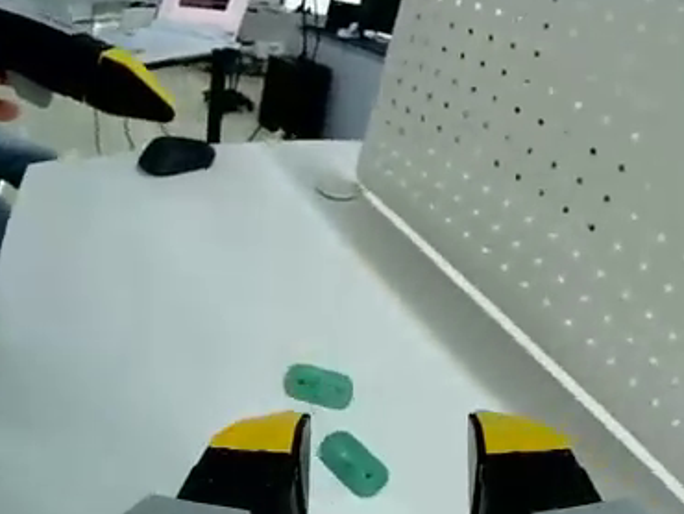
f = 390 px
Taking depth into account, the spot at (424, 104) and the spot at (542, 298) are 224 millimeters apart.
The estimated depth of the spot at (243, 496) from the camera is 69 millimeters.
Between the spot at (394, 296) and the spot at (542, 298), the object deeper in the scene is the spot at (394, 296).
